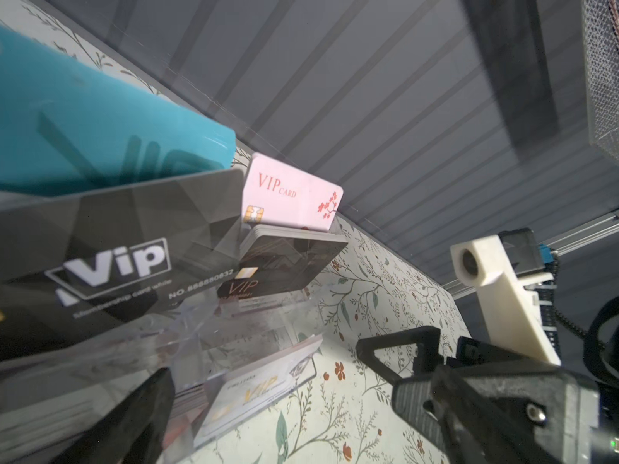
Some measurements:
[request] If a cord tied at the lens exactly reached the teal card at column 50, row 120, would it be too short for the dark brown card at column 283, row 261?
[reply] yes
[request] Dragging a cursor across the photo from the right edge to the left edge, which would it pass first, the teal card at column 50, row 120 or the dark brown card at column 283, row 261?
[reply] the dark brown card
[request] Hand placement for shoving the black VIP card at column 91, row 248 away from the gripper: left or right side of it, from the camera's view?
[reply] right
[request] To find the teal card at column 50, row 120 in a copy of this photo rotated 180 degrees, should you look on the right or left?
[reply] right
[request] If the arm picks up the black VIP card at column 91, row 248 and sets it down on the dark brown card at column 283, row 261, is its sideways motion in the image rightward?
[reply] yes
[request] In 'the teal card at column 50, row 120 is ___ the camera than the pale pink card at column 292, row 196', which phrase, farther from or closer to, would make the sentence right?
[reply] closer to
